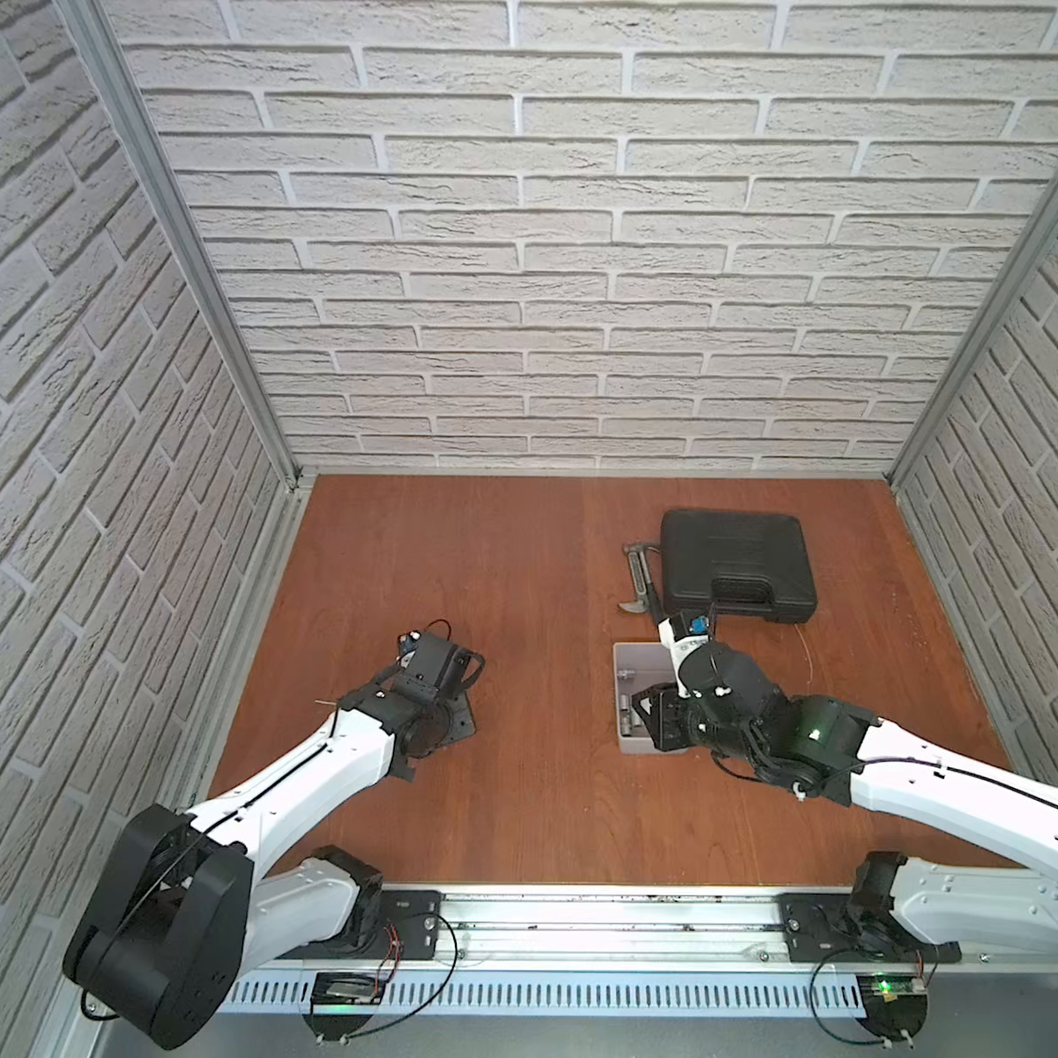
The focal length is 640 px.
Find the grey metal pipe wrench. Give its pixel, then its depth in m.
(637, 555), 1.104 m
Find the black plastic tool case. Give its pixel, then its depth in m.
(715, 562), 1.038 m
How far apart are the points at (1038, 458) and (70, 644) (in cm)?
126.1
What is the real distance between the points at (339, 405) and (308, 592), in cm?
34.0
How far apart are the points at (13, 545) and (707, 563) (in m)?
0.880
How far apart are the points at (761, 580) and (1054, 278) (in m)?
0.579
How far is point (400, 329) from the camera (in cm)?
103.3
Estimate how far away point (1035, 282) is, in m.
0.919
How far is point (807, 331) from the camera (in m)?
1.036
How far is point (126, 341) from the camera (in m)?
0.798
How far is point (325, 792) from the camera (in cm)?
52.0
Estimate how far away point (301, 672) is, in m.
0.967
